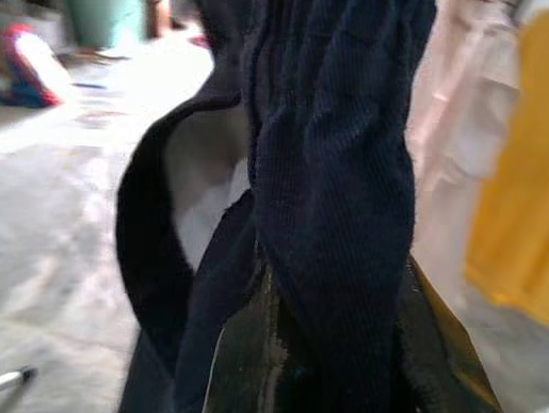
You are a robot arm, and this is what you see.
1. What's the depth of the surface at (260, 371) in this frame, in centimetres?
Somewhere near 5.7 centimetres.
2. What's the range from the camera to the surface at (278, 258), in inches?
The depth is 2.5 inches.
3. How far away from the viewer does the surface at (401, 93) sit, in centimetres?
Roughly 6.4 centimetres.
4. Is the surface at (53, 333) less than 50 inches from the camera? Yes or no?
yes
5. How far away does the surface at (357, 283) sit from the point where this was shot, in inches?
Its depth is about 2.3 inches.
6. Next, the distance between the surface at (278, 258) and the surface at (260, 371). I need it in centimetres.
Around 1.6 centimetres, point to point.
